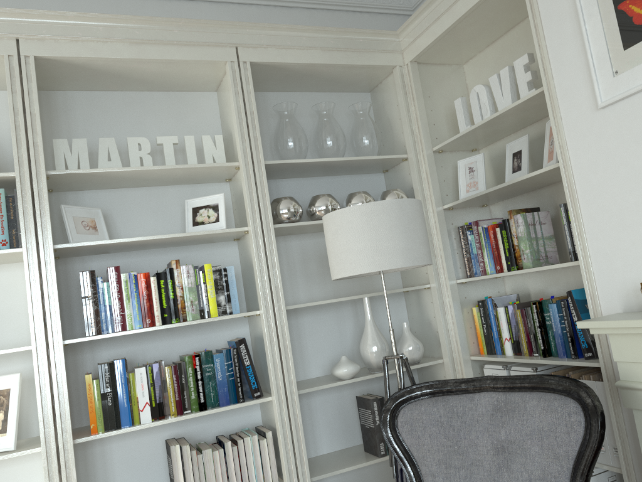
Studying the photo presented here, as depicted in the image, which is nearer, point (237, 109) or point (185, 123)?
point (237, 109)

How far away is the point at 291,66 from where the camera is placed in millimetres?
2936

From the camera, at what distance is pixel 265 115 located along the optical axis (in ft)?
10.5

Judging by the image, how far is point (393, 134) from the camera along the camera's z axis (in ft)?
10.8

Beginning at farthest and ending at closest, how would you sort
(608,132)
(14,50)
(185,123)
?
(185,123) > (14,50) > (608,132)

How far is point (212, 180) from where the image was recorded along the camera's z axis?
2960 mm

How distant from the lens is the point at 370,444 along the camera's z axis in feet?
9.41

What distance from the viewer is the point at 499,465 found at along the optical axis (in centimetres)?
187

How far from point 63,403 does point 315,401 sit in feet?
4.26

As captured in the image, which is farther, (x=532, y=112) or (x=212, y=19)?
(x=212, y=19)

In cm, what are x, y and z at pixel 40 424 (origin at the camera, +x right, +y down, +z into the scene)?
(-111, 73, 221)

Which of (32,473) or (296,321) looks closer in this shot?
(32,473)

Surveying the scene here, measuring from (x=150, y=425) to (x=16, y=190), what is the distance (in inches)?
45.3

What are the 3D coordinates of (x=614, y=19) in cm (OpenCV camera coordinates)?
(101, -76, 192)

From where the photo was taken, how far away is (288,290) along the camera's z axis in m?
3.08

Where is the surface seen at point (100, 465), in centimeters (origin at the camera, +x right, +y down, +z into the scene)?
(-103, 105, 260)

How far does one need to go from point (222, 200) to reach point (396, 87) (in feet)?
3.97

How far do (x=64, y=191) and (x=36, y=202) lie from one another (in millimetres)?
405

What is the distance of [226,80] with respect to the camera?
2900 mm

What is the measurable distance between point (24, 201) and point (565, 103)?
2.22 metres

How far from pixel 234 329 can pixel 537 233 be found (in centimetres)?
159

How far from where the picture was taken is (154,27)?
103 inches

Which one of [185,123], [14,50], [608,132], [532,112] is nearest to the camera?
[608,132]
